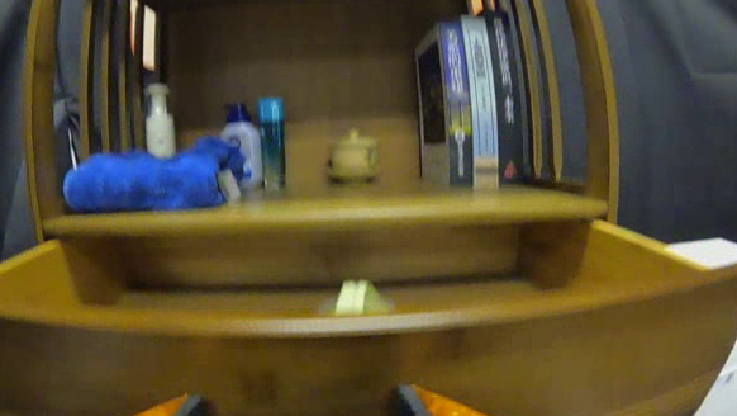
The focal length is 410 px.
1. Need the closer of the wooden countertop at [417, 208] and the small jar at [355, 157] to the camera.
The wooden countertop.
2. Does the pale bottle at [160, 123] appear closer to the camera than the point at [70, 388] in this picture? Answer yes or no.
No.
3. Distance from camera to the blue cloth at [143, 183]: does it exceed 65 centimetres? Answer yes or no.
No.
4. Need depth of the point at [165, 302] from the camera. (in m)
Approximately 0.412 metres.
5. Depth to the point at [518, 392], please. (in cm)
I'd say 15.5 centimetres.
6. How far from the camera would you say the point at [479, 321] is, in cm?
Estimated at 14.6 centimetres.
